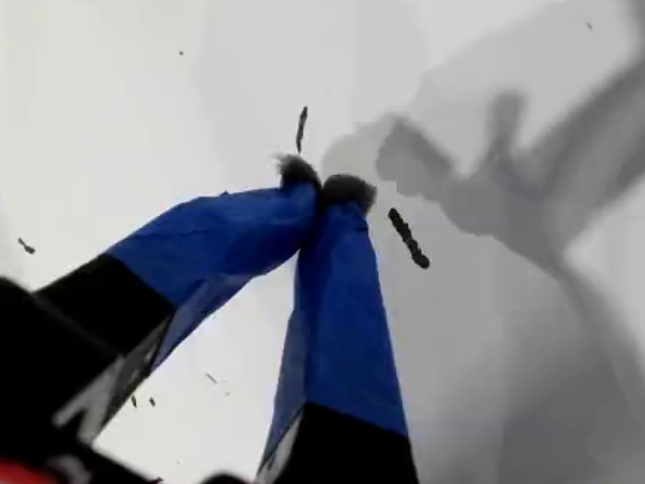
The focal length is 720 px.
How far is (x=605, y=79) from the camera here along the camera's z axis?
0.378 feet

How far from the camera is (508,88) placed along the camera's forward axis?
0.407 ft

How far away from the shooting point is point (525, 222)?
0.128 m

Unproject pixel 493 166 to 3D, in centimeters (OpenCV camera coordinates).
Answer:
(3.0, -1.3, 12.9)

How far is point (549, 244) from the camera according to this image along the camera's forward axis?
12.7cm

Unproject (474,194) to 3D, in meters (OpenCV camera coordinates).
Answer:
(0.027, -0.009, 0.132)

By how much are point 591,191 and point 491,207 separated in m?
0.017

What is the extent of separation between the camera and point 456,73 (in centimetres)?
12.9

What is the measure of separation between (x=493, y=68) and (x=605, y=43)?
18mm

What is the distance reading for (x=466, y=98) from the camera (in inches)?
5.06

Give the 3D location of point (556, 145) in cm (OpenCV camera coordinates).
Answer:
(3.9, -1.6, 12.2)

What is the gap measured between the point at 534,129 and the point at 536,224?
1.6cm

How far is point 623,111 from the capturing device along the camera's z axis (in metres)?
0.115

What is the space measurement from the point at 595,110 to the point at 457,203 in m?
0.029

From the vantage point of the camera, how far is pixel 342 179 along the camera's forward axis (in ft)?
0.483

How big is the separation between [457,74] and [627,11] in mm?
28

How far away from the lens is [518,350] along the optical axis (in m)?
0.135
